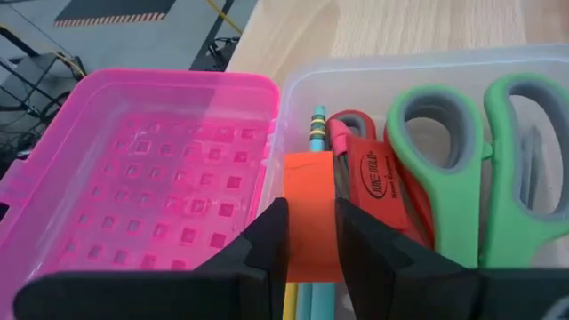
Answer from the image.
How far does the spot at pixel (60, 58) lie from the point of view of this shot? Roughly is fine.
2094 mm
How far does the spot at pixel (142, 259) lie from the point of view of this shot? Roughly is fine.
152 mm
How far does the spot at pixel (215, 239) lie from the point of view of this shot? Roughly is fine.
151 mm
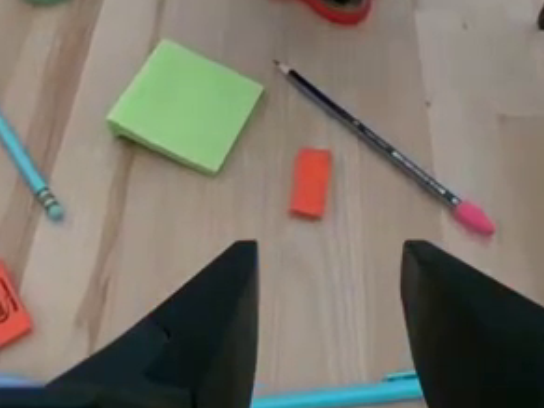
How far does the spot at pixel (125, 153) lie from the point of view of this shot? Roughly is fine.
373 mm
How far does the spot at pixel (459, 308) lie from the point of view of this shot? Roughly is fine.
81 mm
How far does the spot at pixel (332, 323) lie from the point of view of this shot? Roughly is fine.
325 mm
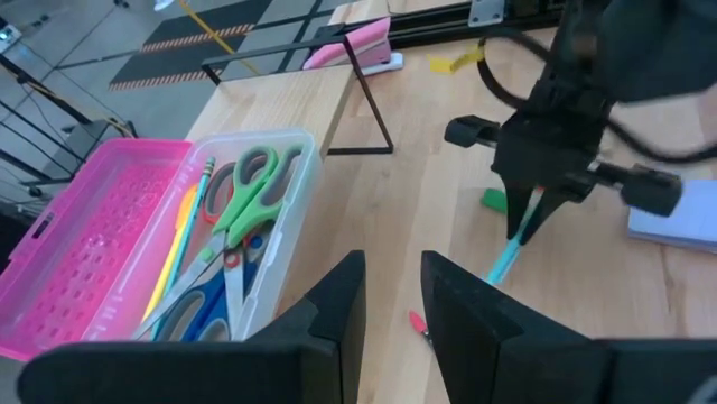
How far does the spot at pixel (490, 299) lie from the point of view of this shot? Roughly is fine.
73 mm
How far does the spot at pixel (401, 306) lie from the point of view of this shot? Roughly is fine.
377 mm
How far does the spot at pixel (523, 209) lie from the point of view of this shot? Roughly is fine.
327 mm
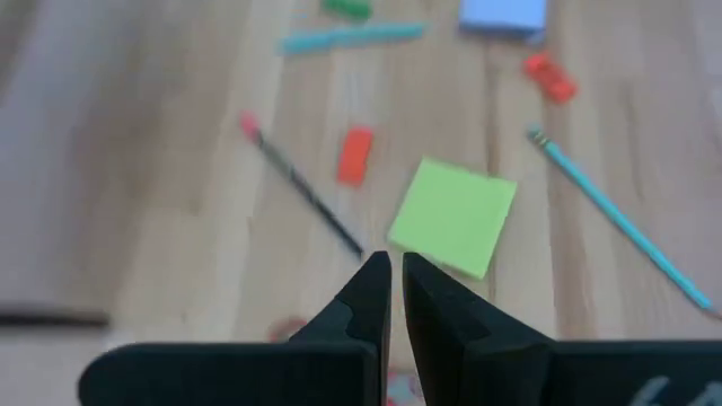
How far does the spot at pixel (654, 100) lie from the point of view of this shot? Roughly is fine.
309 mm
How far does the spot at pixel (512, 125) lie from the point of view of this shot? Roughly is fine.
307 mm
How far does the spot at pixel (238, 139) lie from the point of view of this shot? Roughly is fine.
314 mm
